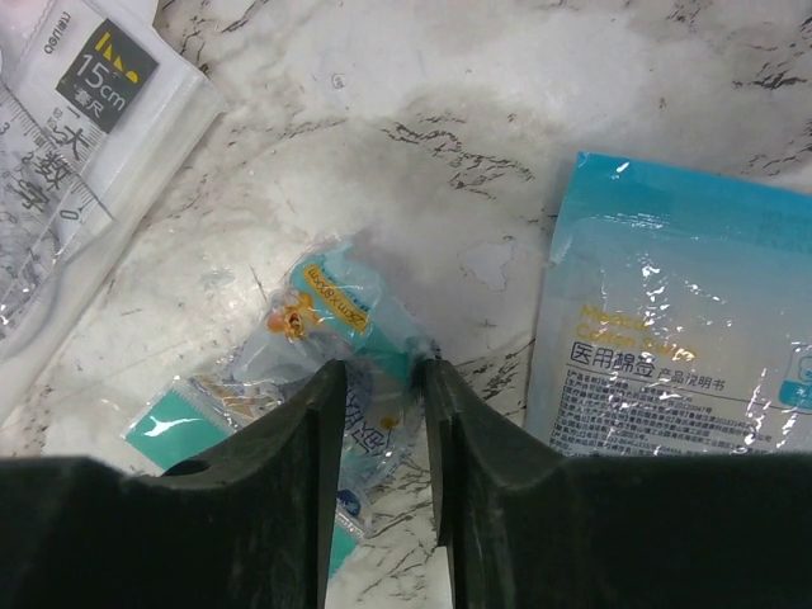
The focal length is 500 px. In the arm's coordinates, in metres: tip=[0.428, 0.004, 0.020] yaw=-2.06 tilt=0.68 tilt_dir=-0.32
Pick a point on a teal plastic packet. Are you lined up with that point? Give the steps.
Teal plastic packet: pixel (316, 298)
Spot straight below the gripper: (385, 368)
Offset right in the image ≈ -0.018 m
Offset up in the image ≈ 0.022 m
Image right, in the arm's axes = (cos(yaw), sin(yaw)) = (cos(-2.06), sin(-2.06)) = (-0.470, -0.883)
Image up, in the arm's axes = (-sin(yaw), cos(yaw)) = (0.883, -0.470)
Move = offset right × image right + offset up × image up = -0.018 × (-0.470, -0.883) + 0.022 × (0.883, -0.470) = (0.028, 0.006) m
New position = tip + move = (0.428, 0.004) + (0.028, 0.006) = (0.456, 0.010) m
Distance to move = √(0.028² + 0.006²) = 0.029 m
Lined up (within 0.02 m)? 0.029 ≥ 0.02, so no
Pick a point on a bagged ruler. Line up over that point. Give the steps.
Bagged ruler: pixel (74, 135)
Spot straight below the gripper: (385, 368)
Offset right in the image ≈ -0.092 m
Offset up in the image ≈ 0.068 m
Image right, in the arm's axes = (cos(yaw), sin(yaw)) = (cos(-2.06), sin(-2.06)) = (-0.470, -0.883)
Image up, in the arm's axes = (-sin(yaw), cos(yaw)) = (0.883, -0.470)
Move = offset right × image right + offset up × image up = -0.092 × (-0.470, -0.883) + 0.068 × (0.883, -0.470) = (0.103, 0.049) m
New position = tip + move = (0.428, 0.004) + (0.103, 0.049) = (0.531, 0.053) m
Distance to move = √(0.103² + 0.049²) = 0.114 m
Already lined up (within 0.02 m)? 0.114 ≥ 0.02, so no
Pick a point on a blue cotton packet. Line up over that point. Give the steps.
Blue cotton packet: pixel (685, 316)
Spot straight below the gripper: (385, 368)
Offset right in the image ≈ 0.082 m
Offset up in the image ≈ 0.018 m
Image right, in the arm's axes = (cos(yaw), sin(yaw)) = (cos(-2.06), sin(-2.06)) = (-0.470, -0.883)
Image up, in the arm's axes = (-sin(yaw), cos(yaw)) = (0.883, -0.470)
Move = offset right × image right + offset up × image up = 0.082 × (-0.470, -0.883) + 0.018 × (0.883, -0.470) = (-0.023, -0.081) m
New position = tip + move = (0.428, 0.004) + (-0.023, -0.081) = (0.405, -0.077) m
Distance to move = √((-0.023)² + (-0.081)²) = 0.084 m
Already lined up (within 0.02 m)? 0.084 ≥ 0.02, so no
